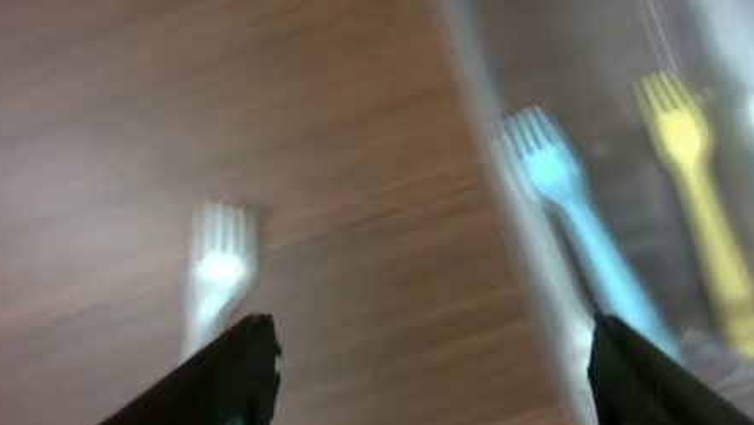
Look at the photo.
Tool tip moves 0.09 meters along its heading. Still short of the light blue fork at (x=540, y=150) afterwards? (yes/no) yes
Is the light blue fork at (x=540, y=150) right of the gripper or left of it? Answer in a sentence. The side of the gripper that the light blue fork at (x=540, y=150) is on is the right.
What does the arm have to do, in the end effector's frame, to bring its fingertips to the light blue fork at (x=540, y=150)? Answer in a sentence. Move the gripper 0.058 meters to the right, 0.066 meters down and 0.203 meters forward.
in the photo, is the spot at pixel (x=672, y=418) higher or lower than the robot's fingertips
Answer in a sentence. The spot at pixel (x=672, y=418) is lower in the photo.
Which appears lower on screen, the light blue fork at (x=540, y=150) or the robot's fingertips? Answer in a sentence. In the shot, the robot's fingertips appear lower than the light blue fork at (x=540, y=150).
